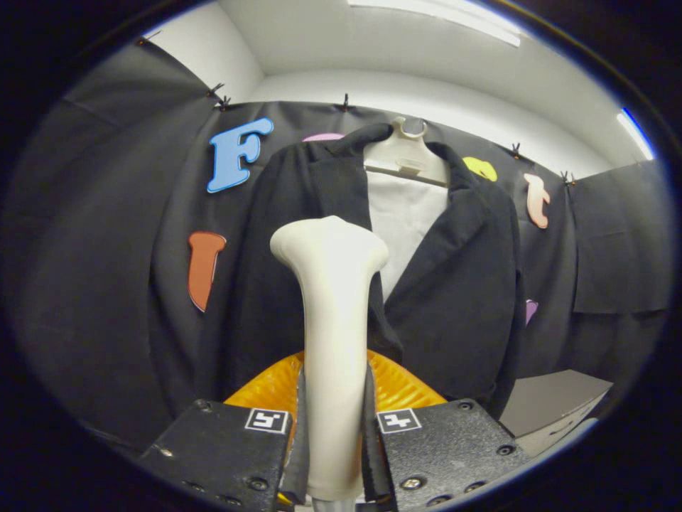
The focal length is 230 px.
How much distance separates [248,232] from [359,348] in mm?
211

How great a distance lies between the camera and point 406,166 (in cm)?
30.0

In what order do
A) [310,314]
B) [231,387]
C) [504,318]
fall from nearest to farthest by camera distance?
1. [310,314]
2. [231,387]
3. [504,318]

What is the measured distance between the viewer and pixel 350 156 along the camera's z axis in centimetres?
27.1

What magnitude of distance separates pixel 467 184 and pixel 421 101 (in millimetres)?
929

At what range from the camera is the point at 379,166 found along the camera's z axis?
11.64 inches

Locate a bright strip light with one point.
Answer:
(635, 135)

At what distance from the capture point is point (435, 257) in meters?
0.23

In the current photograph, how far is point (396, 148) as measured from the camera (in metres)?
0.31

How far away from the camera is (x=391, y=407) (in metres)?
0.07

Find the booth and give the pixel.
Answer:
(91,270)

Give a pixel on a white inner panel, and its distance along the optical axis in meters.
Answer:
(404, 220), 0.269 meters

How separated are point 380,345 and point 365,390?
127 mm

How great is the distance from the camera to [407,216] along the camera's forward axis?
0.889 ft

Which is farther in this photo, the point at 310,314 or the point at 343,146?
the point at 343,146

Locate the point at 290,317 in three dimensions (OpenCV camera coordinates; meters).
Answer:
(-0.053, 0.073, 0.227)

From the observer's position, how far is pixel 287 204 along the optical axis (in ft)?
0.86

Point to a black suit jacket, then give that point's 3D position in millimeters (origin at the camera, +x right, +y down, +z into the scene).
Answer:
(461, 284), at (141, 38, 241)

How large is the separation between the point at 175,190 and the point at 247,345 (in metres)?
0.70

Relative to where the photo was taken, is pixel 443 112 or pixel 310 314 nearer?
pixel 310 314

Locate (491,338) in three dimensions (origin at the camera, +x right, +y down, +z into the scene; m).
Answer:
(0.193, 0.120, 0.228)

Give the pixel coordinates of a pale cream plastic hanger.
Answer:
(408, 153)
